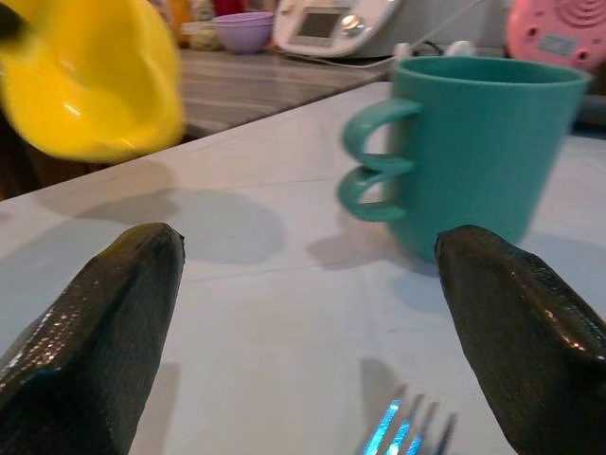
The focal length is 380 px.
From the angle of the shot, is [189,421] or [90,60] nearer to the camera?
[189,421]

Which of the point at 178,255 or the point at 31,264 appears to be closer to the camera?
the point at 178,255

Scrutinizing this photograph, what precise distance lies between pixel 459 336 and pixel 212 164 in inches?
10.05

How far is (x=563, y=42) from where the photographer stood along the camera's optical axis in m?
0.406

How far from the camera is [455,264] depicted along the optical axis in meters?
0.090

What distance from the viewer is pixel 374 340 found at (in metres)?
0.154

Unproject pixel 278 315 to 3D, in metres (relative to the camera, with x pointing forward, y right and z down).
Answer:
(0.168, -0.010, 0.041)

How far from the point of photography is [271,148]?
13.25 inches

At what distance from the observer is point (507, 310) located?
2.77 inches

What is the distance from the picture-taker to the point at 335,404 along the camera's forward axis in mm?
131

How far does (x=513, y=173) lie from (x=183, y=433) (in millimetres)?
161

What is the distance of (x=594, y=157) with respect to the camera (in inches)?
12.02

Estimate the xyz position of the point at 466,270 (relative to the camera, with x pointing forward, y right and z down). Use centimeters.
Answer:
(8.5, 3.7, 1.1)

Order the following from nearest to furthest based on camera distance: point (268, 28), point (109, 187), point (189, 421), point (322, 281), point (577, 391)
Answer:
1. point (577, 391)
2. point (189, 421)
3. point (322, 281)
4. point (109, 187)
5. point (268, 28)

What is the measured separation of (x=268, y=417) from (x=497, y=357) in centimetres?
8.3

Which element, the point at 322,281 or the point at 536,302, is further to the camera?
the point at 322,281

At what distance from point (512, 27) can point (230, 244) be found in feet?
1.360

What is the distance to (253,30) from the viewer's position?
0.830m

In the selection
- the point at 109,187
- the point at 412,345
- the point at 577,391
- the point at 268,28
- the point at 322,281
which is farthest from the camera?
the point at 268,28

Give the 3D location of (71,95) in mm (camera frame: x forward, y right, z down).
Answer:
(223, -135, -74)

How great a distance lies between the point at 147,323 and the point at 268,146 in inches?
11.02

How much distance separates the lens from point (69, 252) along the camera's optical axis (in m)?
0.204

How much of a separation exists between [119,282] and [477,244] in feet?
0.235
